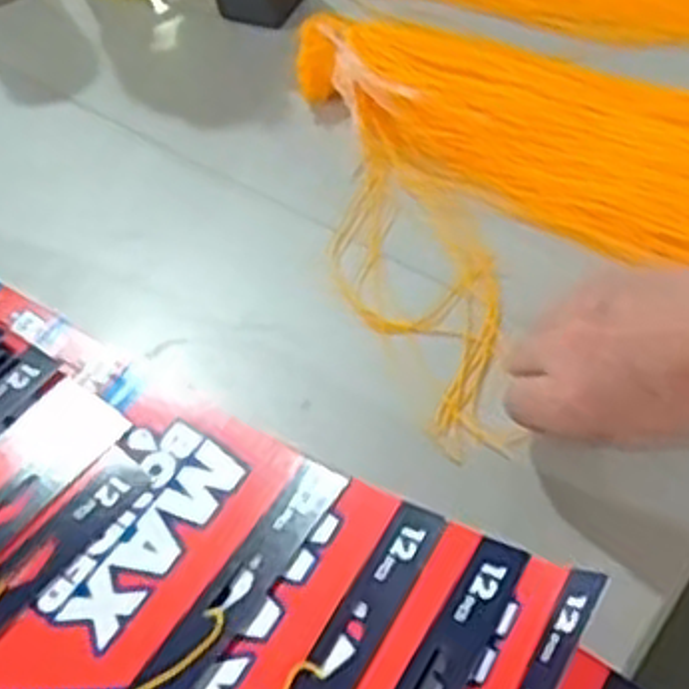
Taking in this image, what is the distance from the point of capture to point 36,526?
501 millimetres

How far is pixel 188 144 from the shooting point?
728 mm

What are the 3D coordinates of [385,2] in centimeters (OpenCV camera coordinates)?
(2.7, -23.3, 77.8)

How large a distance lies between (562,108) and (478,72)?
56 mm

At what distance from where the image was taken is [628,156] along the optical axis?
2.069 ft

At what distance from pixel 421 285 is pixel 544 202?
0.084 meters

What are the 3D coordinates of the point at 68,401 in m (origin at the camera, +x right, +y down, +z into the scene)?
(-0.120, 0.023, 0.532)

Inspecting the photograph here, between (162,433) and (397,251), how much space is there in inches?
7.51

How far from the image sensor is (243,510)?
48.4 centimetres

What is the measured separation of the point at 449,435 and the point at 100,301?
0.213 meters

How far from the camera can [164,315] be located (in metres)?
0.649

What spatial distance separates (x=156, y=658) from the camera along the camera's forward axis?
0.455 meters

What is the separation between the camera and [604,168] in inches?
24.89

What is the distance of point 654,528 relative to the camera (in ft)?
1.757

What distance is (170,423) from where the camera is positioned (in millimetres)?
522

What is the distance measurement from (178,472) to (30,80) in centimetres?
38.6

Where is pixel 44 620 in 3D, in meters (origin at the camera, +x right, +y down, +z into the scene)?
(-0.113, 0.103, 0.478)

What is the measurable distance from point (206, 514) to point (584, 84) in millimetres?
340
